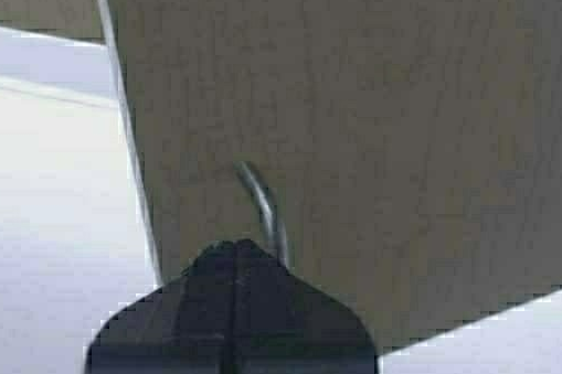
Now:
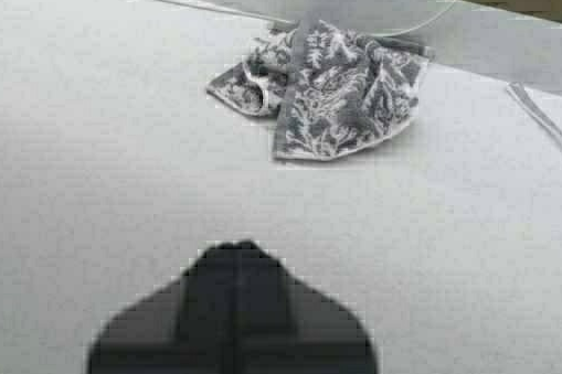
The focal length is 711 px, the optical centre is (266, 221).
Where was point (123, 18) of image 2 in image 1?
[79, 123]
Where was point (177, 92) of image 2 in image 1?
[130, 182]
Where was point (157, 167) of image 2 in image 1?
[115, 245]
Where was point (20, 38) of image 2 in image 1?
out of view
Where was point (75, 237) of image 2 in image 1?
[45, 308]
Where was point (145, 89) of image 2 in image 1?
[101, 182]
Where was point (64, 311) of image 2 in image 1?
[38, 371]
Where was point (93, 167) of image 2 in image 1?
[58, 248]
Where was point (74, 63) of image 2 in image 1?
[38, 163]
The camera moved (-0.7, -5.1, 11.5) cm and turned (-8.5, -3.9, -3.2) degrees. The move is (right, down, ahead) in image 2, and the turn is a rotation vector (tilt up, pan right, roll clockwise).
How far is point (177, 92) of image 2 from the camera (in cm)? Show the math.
Same point in image 1: (130, 182)
Lens distortion: small
Corrected for the turn = (130, 182) rotated by (8.5, 3.9, 3.2) degrees = (183, 69)
Disparity in y = 69 - 92 = -23 px
Pixels from centre = 69 - 221 = -152 px
Depth = (focal length * move down - pixels from centre * move ahead) / disparity = (711 * (-5.1) - (-152) * 11.5) / (-23) = (-3626.1 - (-1748)) / (-23) = -1878.1 / (-23) = 81.7 cm
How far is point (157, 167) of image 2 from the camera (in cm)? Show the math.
Same point in image 1: (115, 245)
Lens distortion: small
Corrected for the turn = (115, 245) rotated by (8.5, 3.9, 3.2) degrees = (166, 132)
Disparity in y = 132 - 167 = -35 px
Pixels from centre = 132 - 221 = -89 px
Depth = (focal length * move down - pixels from centre * move ahead) / disparity = (711 * (-5.1) - (-89) * 11.5) / (-35) = (-3626.1 - (-1023.5)) / (-35) = -2602.6 / (-35) = 74.4 cm
